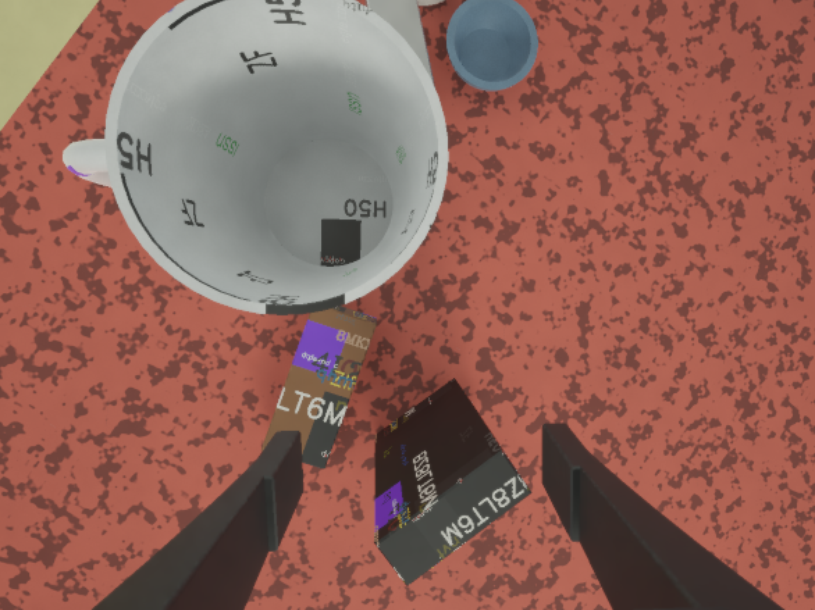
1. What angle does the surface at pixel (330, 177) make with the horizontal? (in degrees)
0 deg
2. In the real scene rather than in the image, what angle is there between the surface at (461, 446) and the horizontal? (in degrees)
90 deg
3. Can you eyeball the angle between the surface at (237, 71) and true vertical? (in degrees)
4 deg
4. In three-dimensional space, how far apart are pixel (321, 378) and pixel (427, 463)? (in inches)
3 inches
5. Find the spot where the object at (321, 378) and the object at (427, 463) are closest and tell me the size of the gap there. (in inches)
1 inch
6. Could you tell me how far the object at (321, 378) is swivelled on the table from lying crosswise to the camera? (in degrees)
70 deg
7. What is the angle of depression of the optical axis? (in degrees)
82 deg
